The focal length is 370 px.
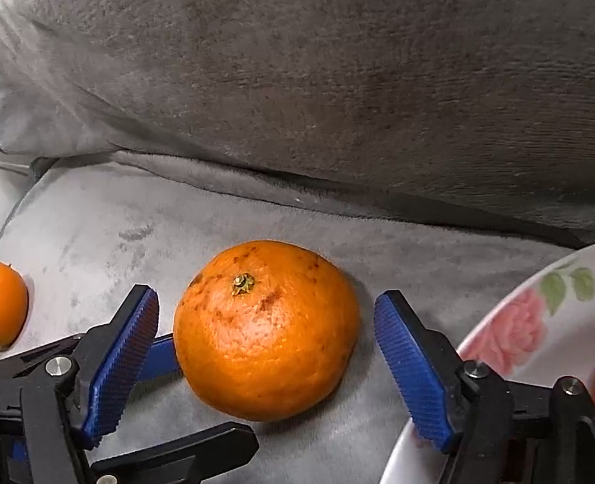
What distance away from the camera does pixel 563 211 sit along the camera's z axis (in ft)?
0.382

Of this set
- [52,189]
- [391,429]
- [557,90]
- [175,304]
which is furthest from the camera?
[52,189]

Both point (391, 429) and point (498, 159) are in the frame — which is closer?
point (498, 159)

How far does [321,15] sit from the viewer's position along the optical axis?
8.1 cm

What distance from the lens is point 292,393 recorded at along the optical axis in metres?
0.118

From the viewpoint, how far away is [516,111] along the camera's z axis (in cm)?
8.4

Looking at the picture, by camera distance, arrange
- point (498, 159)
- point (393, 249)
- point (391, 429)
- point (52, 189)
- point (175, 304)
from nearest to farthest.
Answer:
point (498, 159) → point (391, 429) → point (393, 249) → point (175, 304) → point (52, 189)

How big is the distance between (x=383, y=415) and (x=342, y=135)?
0.110 metres

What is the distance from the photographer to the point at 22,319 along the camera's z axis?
0.244 meters

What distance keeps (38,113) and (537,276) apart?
1.296 feet

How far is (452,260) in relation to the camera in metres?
0.154

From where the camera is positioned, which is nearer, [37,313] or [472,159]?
[472,159]

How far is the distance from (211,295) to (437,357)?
0.262ft

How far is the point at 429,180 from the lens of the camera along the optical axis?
13.1 centimetres

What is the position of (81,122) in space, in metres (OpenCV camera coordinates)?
(-0.188, -0.101, 0.267)

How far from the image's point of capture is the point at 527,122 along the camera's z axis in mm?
85

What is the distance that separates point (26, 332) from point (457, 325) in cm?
31.0

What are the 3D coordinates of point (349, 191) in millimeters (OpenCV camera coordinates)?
(27, -25, 186)

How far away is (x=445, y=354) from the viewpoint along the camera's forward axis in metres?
0.086

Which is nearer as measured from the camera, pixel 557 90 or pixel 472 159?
pixel 557 90

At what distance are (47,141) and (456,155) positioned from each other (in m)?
0.357

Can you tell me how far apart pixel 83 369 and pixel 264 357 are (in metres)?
0.057

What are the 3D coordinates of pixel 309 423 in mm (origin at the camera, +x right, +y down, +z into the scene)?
(7, 78, 144)
